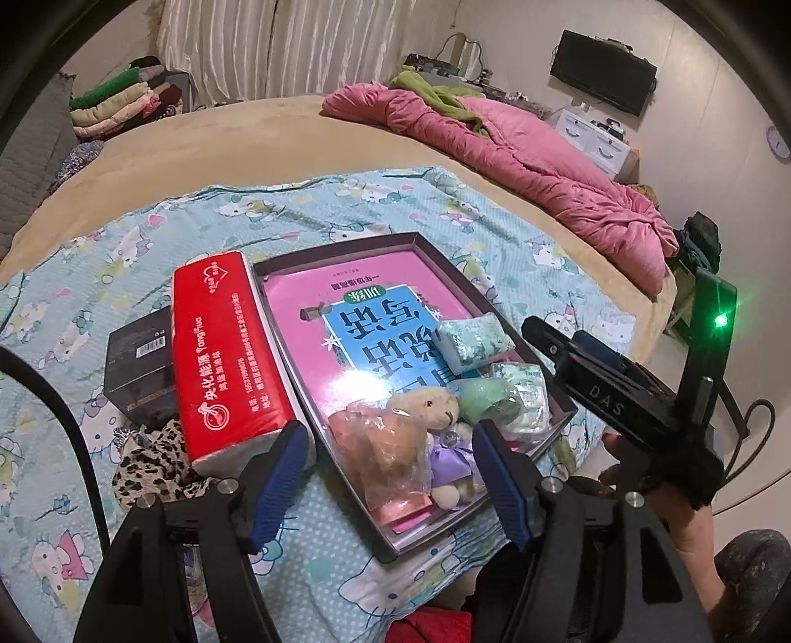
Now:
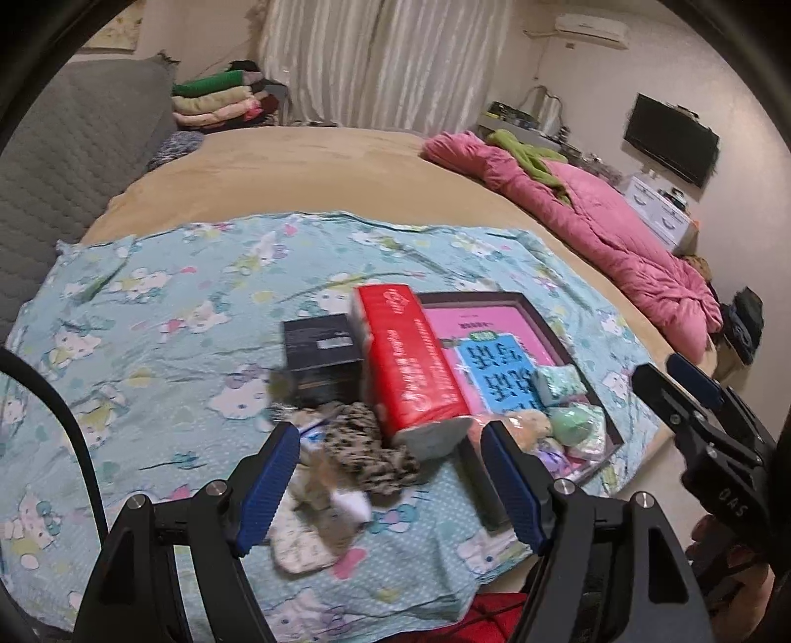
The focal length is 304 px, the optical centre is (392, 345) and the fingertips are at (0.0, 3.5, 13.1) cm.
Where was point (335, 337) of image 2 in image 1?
[153, 339]
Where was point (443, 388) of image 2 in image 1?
[251, 389]
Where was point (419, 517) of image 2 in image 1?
[284, 554]
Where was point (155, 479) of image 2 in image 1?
[46, 528]
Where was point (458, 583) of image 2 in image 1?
[350, 633]
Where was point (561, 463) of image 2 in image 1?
[475, 463]
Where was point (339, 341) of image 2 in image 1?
[156, 344]
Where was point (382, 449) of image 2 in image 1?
[182, 487]
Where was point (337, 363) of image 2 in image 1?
[148, 373]
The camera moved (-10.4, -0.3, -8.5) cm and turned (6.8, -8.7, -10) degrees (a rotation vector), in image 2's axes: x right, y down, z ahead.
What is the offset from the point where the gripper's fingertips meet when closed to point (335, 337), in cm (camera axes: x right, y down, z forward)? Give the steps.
Match in image 1: (153, 339)
Lens distortion: too large to triangulate
Depth ≈ 30.2 cm
Right of the camera = (x - centre x) * depth / focal length = (335 - 392) * 30.2 / 304 = -5.7 cm
Down from the camera = (y - centre y) * depth / focal length = (337 - 345) * 30.2 / 304 = -0.8 cm
Offset = (right, down, depth) - fingertips = (-5.7, -0.8, 30.2) - (0.0, 3.5, 13.1) = (-5.7, -4.3, 17.1) cm
Would the fingertips close on that exact spot? no
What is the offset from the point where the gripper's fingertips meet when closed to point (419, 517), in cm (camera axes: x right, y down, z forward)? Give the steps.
Match in image 1: (284, 554)
Lens distortion: too large to triangulate
Depth ≈ 24.9 cm
Right of the camera ≈ 2.5 cm
Down from the camera ≈ 15.9 cm
Offset = (right, down, depth) - fingertips = (2.5, 15.9, 24.9) - (0.0, 3.5, 13.1) = (2.5, 12.4, 11.8) cm
Would the fingertips close on that exact spot? no
